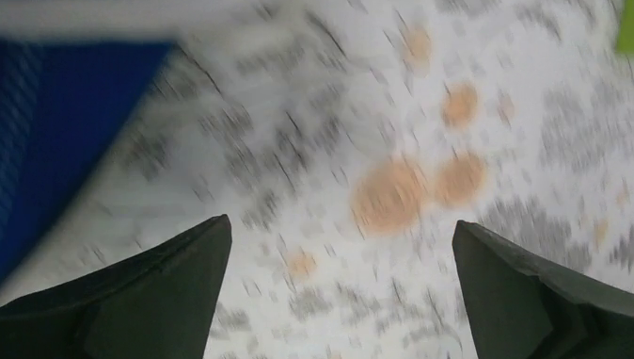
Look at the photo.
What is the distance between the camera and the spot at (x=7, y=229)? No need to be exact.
0.11 metres

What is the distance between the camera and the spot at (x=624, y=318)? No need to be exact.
0.06 metres

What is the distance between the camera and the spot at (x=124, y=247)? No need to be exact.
0.16 metres

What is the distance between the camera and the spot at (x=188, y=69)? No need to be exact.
0.14 metres

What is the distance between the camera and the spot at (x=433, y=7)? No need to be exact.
0.17 metres

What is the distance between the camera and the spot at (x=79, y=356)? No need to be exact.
0.07 metres

